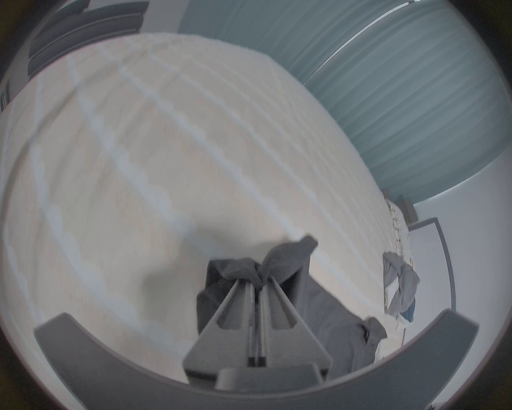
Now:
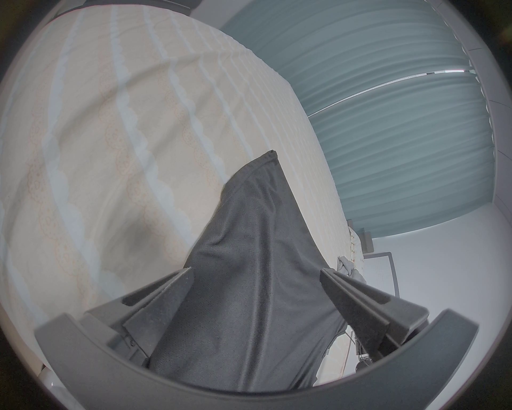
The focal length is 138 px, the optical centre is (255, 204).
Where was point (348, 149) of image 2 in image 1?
[363, 108]
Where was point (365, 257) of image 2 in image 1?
[410, 230]
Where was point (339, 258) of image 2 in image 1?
[384, 256]
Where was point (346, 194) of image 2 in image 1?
[375, 162]
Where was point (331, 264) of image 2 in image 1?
[375, 275]
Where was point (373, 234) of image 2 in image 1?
[413, 199]
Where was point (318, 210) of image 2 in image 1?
[348, 215]
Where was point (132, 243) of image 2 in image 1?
moved
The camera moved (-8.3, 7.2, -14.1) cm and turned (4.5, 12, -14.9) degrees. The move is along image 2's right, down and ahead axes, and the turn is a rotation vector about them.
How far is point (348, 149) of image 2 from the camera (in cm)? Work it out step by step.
Same point in image 1: (363, 108)
Lens distortion: too large to triangulate
Depth ≈ 115.8 cm
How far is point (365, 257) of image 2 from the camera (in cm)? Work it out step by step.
Same point in image 1: (410, 230)
Lens distortion: too large to triangulate
Depth ≈ 130.5 cm
